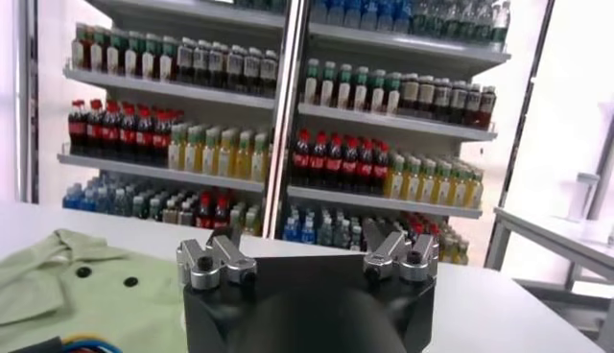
the surface at (340, 182) depth (from camera): 1.45 meters
the surface at (91, 56) camera depth: 1.32 meters
the surface at (587, 198) compared to the surface at (484, 232), nearer: The surface at (587, 198)
